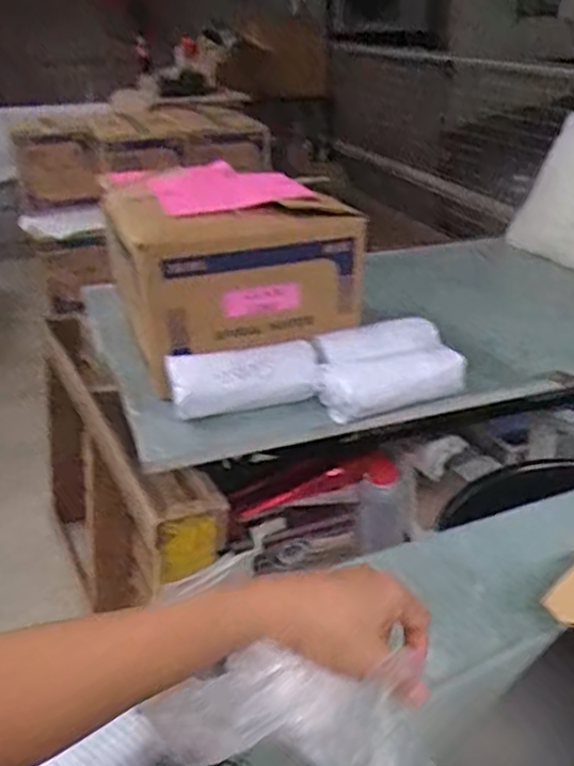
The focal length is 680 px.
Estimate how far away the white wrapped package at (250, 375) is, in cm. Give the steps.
Endpoints: (171, 389), (318, 371)
Physical size ≈ 27.7 cm
Size in pixels = √((318 - 171)² + (389 - 371)²) = 148 px
Depth = focal length × physical size / size in pixels = 680 × 27.7 / 148 = 127.3 cm
